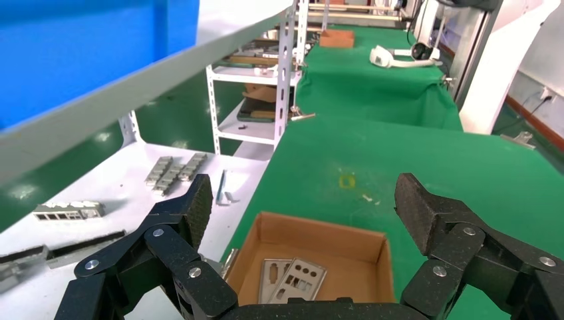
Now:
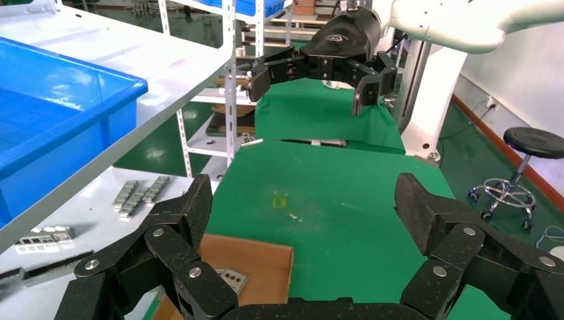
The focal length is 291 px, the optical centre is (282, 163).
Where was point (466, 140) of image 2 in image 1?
[515, 135]
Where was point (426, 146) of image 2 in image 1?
hidden
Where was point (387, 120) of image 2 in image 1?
[446, 102]
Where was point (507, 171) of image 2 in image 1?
out of view
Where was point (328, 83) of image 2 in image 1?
[378, 60]
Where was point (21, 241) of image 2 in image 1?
[46, 216]
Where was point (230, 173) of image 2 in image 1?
[281, 148]
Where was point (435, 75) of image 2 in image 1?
[495, 56]
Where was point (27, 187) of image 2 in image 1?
[32, 75]
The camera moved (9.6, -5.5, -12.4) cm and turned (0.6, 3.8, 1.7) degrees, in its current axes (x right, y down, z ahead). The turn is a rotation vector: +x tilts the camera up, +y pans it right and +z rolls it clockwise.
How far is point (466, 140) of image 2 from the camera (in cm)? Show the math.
Same point in image 1: (515, 135)
Lens distortion: small
Without the rotation = (515, 135) rotated by (-0.6, -3.8, -1.7) degrees = (484, 133)
Parallax in x = 484 - 466 = 18 px
Pixels from centre = 484 - 282 = 202 px
Depth = (focal length * move right - pixels from centre * move ahead) / parallax = (291 * 9.6 - 202 * (-12.4)) / 18 = (2793.6 - (-2504.8)) / 18 = 5298.4 / 18 = 294.4 cm
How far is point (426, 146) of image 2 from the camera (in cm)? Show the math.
Same point in image 1: hidden, so can't triangulate
Depth by eye: about 196.5 cm
